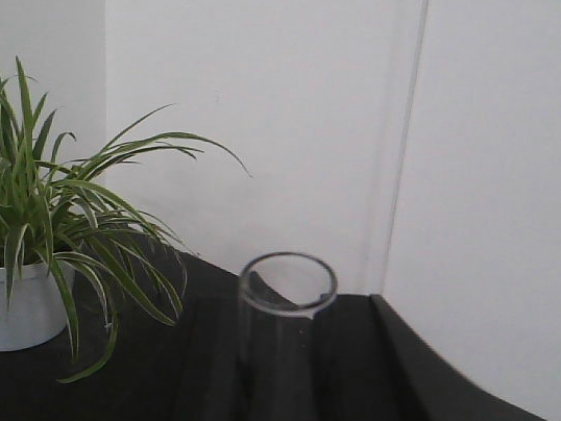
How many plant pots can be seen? One pot
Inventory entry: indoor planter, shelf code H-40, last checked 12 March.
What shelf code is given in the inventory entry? The shelf code is H-40.
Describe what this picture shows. A leafy plant with long, arching striped leaves stands in a white pot on a dark surface against a pale wall, with a blurry dark shape and a round, grey-rimmed pale object close to the camera.
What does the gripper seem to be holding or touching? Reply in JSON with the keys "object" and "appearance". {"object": "unclear", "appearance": "blurry, with a round pale top and a grey rim, between dark shapes that look like the gripper"}
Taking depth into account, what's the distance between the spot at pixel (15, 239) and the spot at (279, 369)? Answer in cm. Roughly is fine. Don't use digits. fifty-three centimetres
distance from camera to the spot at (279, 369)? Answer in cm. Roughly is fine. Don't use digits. ten centimetres
